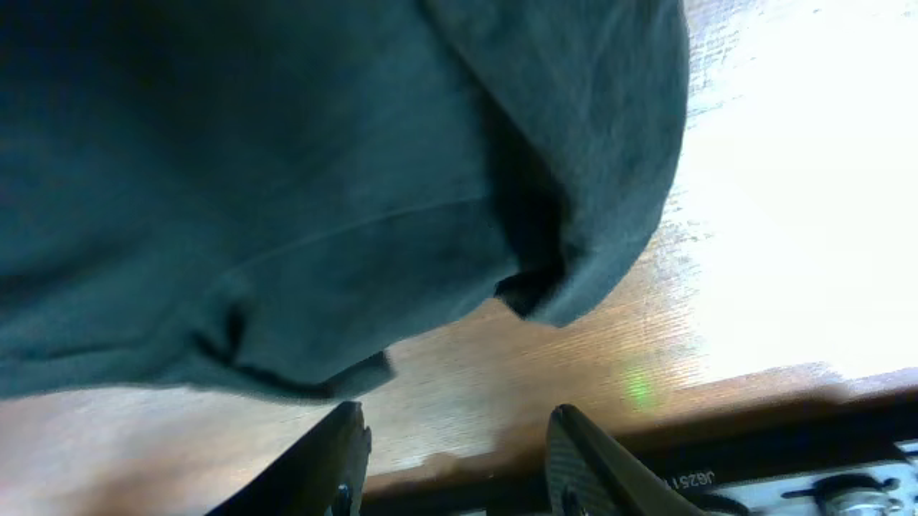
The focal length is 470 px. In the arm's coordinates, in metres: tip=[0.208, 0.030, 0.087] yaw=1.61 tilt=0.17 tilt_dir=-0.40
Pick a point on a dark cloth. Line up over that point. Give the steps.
Dark cloth: at (304, 171)
Spot straight below the gripper: (472, 241)
Error right in the picture ≈ -0.057 m
Error up in the picture ≈ 0.019 m
Picture right, in the arm's axes = (cos(yaw), sin(yaw)) = (cos(1.61), sin(1.61)) = (-0.039, 0.999)
Picture up, in the arm's axes = (-sin(yaw), cos(yaw)) = (-0.999, -0.039)
Move = error right × picture right + error up × picture up = -0.057 × (-0.039, 0.999) + 0.019 × (-0.999, -0.039) = (-0.017, -0.058) m
Target = tip + move = (0.208, 0.030) + (-0.017, -0.058) = (0.191, -0.028) m
Length of the move = √((-0.017)² + (-0.058)²) = 0.060 m
Lined up before moving (within 0.02 m)? 0.060 ≥ 0.02, so no
